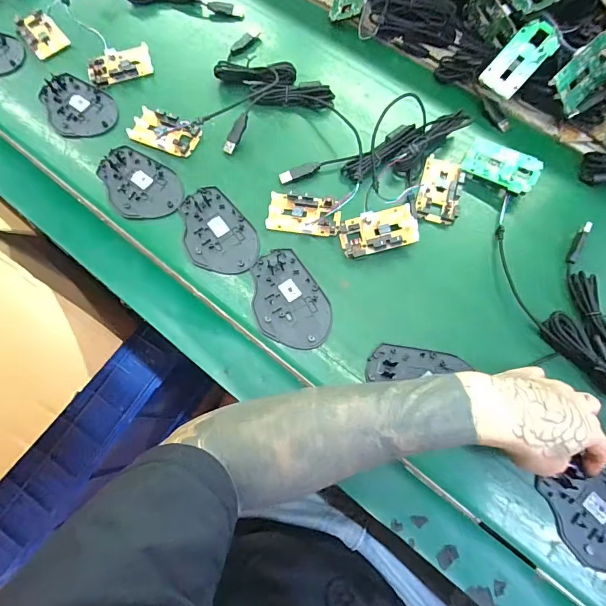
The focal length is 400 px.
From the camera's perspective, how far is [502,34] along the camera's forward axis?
0.469 m

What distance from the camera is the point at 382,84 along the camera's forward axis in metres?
0.501

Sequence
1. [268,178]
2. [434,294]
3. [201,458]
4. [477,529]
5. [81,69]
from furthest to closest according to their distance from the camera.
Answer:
1. [81,69]
2. [268,178]
3. [434,294]
4. [477,529]
5. [201,458]

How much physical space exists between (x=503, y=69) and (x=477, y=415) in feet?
1.352

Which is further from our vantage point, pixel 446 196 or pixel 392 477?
pixel 446 196

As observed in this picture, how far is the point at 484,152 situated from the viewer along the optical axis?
45.1cm

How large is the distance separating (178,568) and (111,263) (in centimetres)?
31.2

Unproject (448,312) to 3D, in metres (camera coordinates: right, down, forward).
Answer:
(0.150, 0.010, 0.409)

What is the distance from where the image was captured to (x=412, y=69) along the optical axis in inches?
20.34

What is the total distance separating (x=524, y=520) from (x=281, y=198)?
1.276ft

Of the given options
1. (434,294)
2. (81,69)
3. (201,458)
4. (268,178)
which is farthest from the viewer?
(81,69)

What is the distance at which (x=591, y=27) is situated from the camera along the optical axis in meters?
0.474

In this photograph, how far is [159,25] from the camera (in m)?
0.540

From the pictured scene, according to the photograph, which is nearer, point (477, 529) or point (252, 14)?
point (477, 529)

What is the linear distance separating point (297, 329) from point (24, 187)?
0.359 metres

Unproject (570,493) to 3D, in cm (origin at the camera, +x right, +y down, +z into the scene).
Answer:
(23.5, 16.7, 35.0)

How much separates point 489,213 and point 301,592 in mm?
420

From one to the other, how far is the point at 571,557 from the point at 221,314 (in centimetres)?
37.9

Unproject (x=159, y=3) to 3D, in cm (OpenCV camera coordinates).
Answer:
(-19.7, -41.3, 55.0)

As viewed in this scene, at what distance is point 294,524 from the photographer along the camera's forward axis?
436 mm

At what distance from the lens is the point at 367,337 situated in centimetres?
39.8

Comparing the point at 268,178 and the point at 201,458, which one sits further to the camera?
the point at 268,178

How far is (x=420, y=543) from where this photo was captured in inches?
13.36
